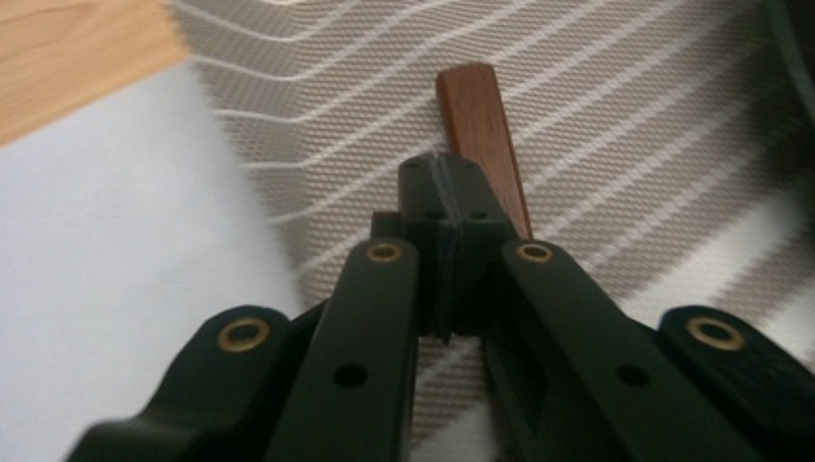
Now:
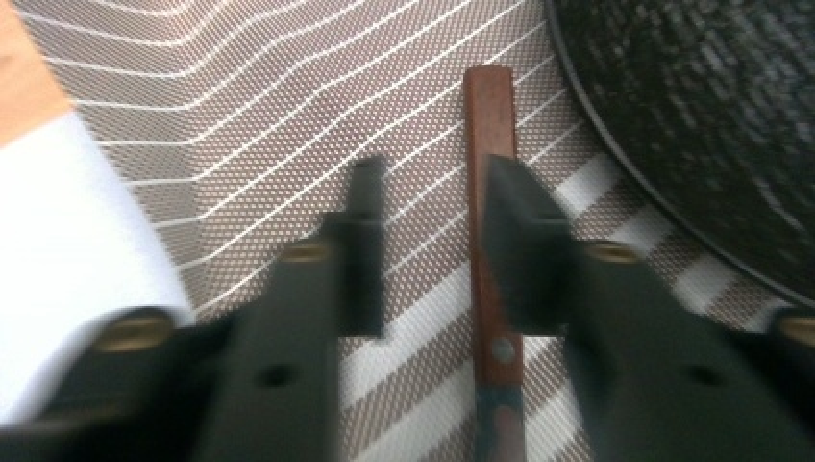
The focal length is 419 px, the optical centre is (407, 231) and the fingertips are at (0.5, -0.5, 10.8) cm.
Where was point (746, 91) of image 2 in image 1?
out of view
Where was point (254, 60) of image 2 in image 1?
[386, 25]
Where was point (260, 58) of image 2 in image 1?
[393, 24]
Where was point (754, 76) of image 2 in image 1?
out of view
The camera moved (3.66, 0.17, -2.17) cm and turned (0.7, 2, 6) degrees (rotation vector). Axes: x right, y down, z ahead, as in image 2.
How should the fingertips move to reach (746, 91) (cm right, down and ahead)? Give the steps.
Same point in image 1: out of view, so can't triangulate
Estimated depth ≈ 13.5 cm
Right of the camera ≈ 11.1 cm
Down from the camera ≈ -4.6 cm
From the fingertips = (right, down, depth) - fingertips = (11.1, -4.6, 13.5) - (0.5, -0.5, 10.8) = (10.6, -4.1, 2.7) cm
Between the fingers? no
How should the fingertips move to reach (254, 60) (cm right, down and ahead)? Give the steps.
Same point in image 1: (386, 25)
Lens distortion: small
Without the rotation = (386, 25) rotated by (-0.7, -2, -6) degrees = (350, 35)
Shift in x = 350 - 254 = 96 px
Pixels from centre = 350 - 407 = -57 px
Depth = (focal length * move right - pixels from centre * move ahead) / shift = (419 * 3.66 - (-57) * (-2.17)) / 96 = (1533.54 - 123.69) / 96 = 1409.85 / 96 = 14.7 cm
Right of the camera = (x - centre x) * depth / focal length = (254 - 407) * 14.7 / 419 = -5.4 cm
Down from the camera = (y - centre y) * depth / focal length = (60 - 231) * 14.7 / 419 = -6.0 cm
From the fingertips = (right, down, depth) - fingertips = (-5.4, -6.0, 14.7) - (0.5, -0.5, 10.8) = (-5.9, -5.5, 3.9) cm
Between the fingers? no
